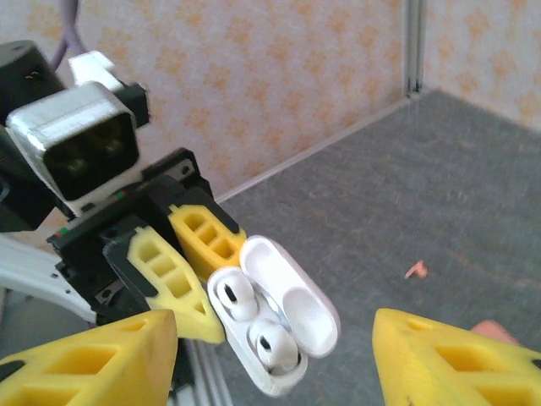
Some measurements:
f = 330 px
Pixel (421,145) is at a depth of 685 mm.
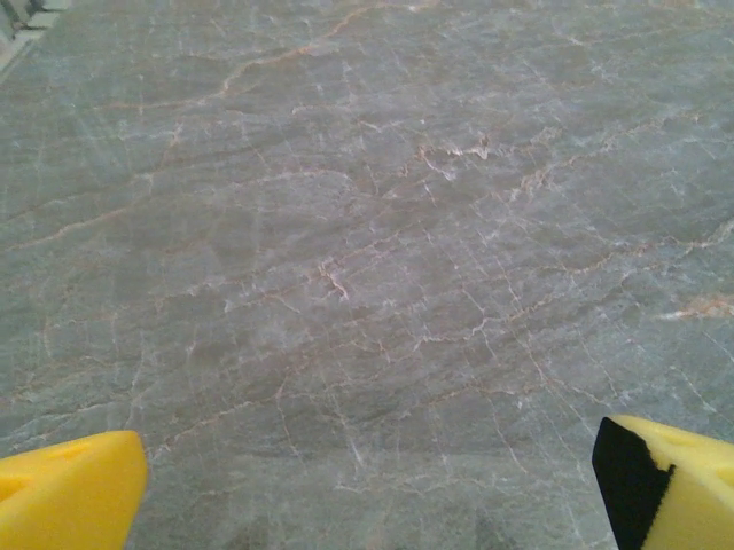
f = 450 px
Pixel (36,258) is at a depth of 204 mm.
